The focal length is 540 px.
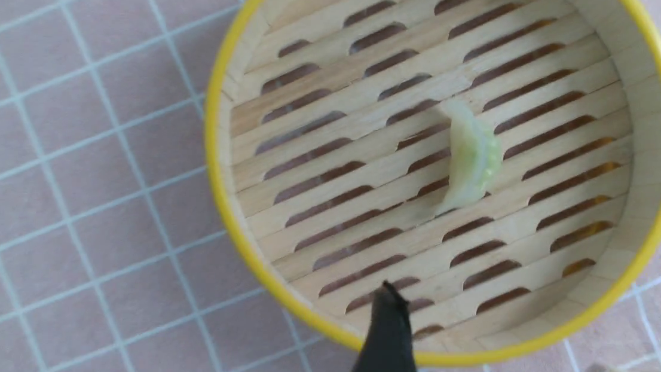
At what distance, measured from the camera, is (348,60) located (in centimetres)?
27.3

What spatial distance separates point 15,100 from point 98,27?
0.207 ft

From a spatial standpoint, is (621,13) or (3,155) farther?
(3,155)

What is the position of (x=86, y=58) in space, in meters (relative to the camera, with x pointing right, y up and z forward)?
(-0.139, 0.072, 0.313)

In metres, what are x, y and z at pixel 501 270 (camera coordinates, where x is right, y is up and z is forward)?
(0.088, -0.043, 0.276)

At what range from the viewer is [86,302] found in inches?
12.21

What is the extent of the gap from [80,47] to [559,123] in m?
0.264

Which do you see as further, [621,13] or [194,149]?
[194,149]

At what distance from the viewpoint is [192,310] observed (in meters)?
0.309

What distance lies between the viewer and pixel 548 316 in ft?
0.841

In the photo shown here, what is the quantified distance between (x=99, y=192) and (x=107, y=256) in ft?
0.121

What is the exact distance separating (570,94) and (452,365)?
0.146 meters

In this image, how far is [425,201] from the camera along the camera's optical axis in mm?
273

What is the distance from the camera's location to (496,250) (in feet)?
0.889

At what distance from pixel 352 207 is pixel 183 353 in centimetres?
13.3

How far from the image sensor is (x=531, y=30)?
273 mm

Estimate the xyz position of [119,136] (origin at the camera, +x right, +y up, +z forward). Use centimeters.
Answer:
(-12.0, 2.8, 31.1)

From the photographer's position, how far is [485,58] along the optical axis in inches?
10.66

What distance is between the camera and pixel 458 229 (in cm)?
27.4

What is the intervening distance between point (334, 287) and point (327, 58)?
11.6 centimetres
